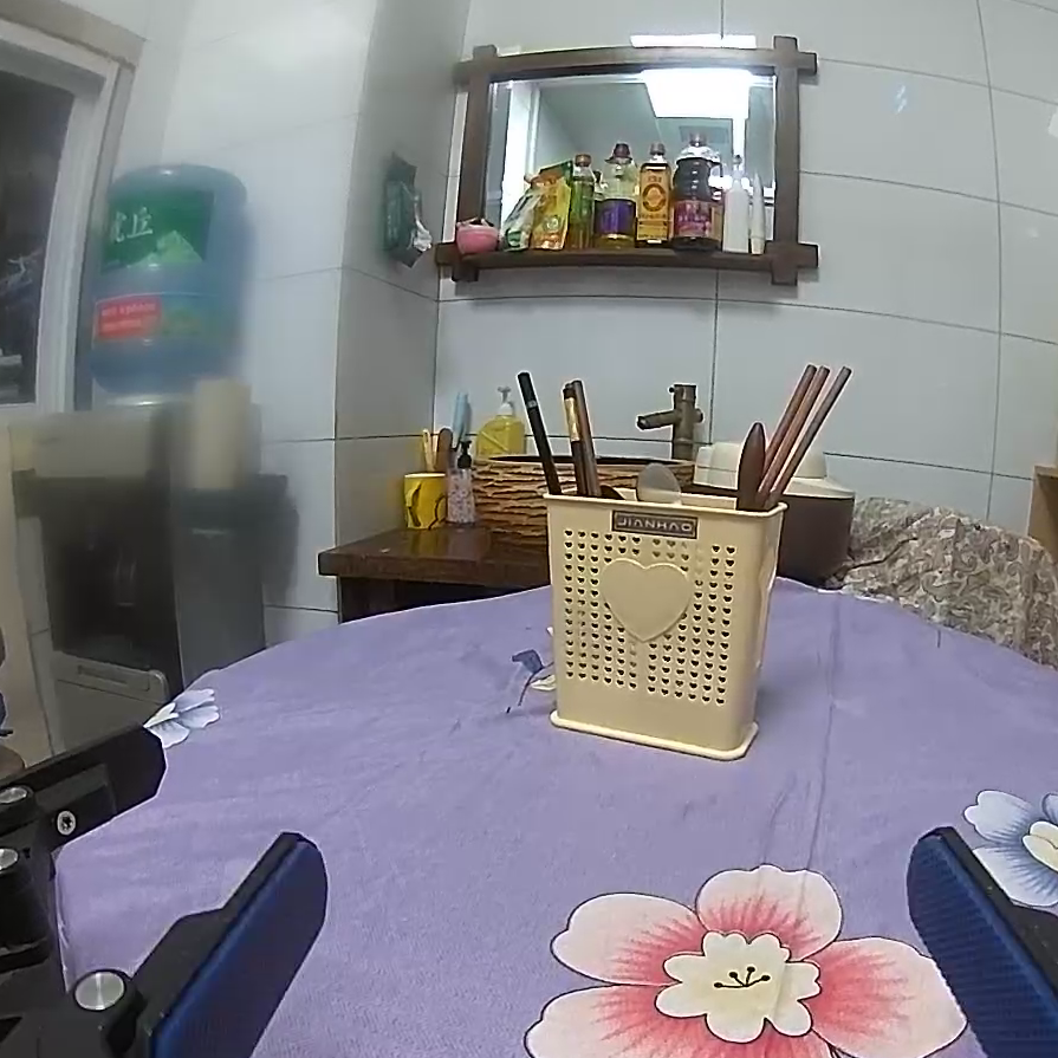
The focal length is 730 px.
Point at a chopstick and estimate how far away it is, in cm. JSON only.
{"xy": [790, 465], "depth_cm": 44.8}
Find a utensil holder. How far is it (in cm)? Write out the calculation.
Pixel: (659, 594)
Edges: (649, 744), (665, 507)
Size in pixels = √((665 − 649)² + (744 − 507)²) = 238 px
Physical size ≈ 15.1 cm
Distance = focal length × physical size / size in pixels = 730 × 15.1 / 238 = 46.3 cm
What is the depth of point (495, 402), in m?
1.46
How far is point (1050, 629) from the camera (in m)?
0.94
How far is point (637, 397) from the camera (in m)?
1.42
